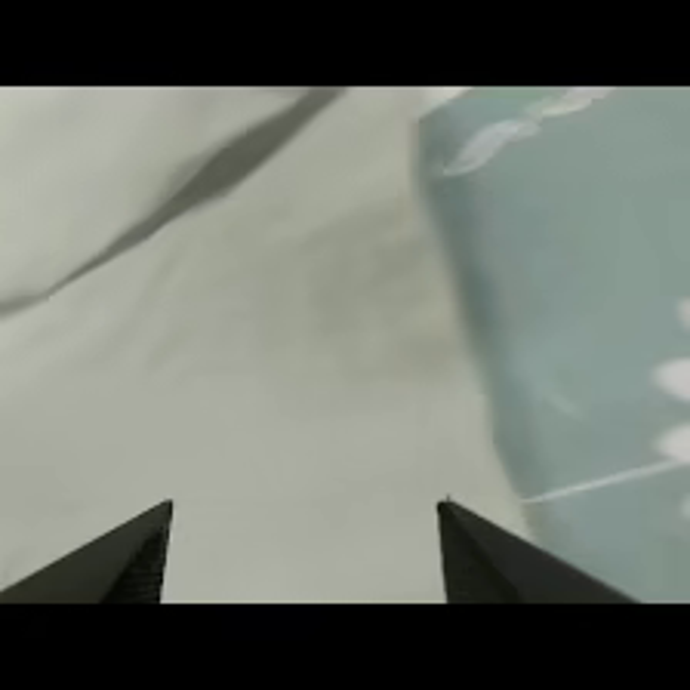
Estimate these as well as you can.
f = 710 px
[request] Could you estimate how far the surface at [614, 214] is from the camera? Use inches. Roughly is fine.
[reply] That's 8 inches.
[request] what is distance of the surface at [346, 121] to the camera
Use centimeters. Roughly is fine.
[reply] 25 centimeters or so.
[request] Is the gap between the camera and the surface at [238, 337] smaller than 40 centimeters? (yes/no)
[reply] yes
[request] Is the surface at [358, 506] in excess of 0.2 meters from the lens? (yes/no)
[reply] yes
